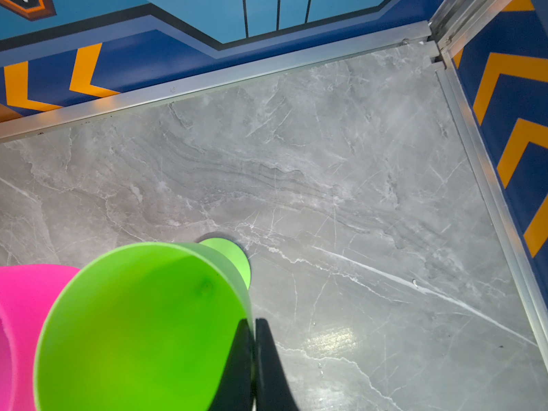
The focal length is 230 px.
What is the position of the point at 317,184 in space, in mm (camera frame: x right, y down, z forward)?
(48, -23, 268)

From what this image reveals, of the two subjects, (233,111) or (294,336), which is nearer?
(294,336)

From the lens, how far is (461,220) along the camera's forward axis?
270 millimetres

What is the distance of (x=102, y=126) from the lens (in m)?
0.267

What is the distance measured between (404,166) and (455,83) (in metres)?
0.170

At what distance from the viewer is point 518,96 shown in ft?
0.946

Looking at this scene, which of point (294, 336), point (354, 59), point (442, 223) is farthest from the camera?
point (354, 59)

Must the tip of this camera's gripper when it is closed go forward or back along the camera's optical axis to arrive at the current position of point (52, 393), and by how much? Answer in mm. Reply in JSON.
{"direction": "back", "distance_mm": 18}

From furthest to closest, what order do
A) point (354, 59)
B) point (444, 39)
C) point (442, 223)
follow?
1. point (444, 39)
2. point (354, 59)
3. point (442, 223)

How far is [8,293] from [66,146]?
0.247 m

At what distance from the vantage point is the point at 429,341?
252 millimetres

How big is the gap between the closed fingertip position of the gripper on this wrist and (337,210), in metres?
0.192

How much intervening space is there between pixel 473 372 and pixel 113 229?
0.400 meters

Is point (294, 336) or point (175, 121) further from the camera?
point (175, 121)

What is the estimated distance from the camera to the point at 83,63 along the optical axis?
24.0cm

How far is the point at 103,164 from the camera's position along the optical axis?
260 millimetres

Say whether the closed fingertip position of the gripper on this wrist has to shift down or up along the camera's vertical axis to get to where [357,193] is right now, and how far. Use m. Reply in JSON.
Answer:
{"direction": "up", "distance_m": 0.061}

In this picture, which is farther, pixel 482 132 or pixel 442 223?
pixel 482 132

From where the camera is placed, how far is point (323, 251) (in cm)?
25.9

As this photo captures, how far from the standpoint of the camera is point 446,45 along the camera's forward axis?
0.333m

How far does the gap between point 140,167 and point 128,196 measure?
0.116 ft

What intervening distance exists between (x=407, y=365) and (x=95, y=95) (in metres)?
0.474

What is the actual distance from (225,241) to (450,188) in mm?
256

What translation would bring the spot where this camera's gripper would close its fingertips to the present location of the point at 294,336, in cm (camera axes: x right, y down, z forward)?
(3.0, 7.9, 15.1)

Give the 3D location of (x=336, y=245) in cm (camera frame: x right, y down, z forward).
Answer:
(6.6, 4.1, 26.0)

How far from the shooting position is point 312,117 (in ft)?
0.915

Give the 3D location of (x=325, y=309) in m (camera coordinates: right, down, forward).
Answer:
(0.053, 0.101, 0.251)
